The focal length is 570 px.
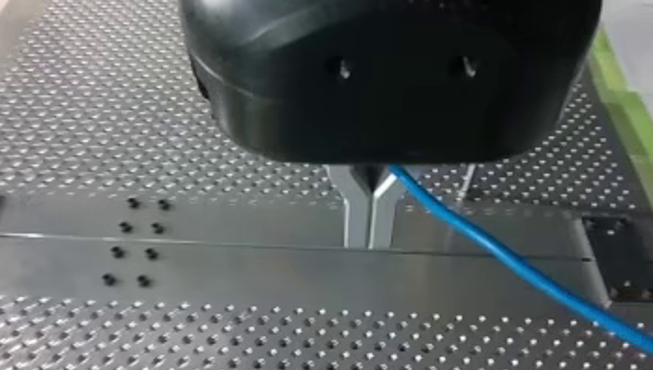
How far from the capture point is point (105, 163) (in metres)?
0.60

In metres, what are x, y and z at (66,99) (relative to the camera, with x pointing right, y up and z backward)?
(-0.303, 0.099, -0.670)

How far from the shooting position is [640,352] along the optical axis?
0.48 m

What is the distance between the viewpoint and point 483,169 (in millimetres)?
619

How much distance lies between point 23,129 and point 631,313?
0.64 meters

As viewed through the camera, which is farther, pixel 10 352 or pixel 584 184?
pixel 584 184

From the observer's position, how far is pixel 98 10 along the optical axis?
0.80 m

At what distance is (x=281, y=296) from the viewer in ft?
1.64

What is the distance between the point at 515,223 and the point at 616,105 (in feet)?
0.83

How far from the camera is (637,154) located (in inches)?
25.38

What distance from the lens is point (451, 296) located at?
50.8cm

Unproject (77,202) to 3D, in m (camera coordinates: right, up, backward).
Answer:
(-0.246, -0.018, -0.563)

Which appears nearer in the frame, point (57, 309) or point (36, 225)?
point (57, 309)

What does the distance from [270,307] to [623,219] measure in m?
0.36

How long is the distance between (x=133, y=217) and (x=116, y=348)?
0.14m

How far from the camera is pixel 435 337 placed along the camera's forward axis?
0.48 metres

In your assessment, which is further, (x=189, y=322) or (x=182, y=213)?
(x=182, y=213)
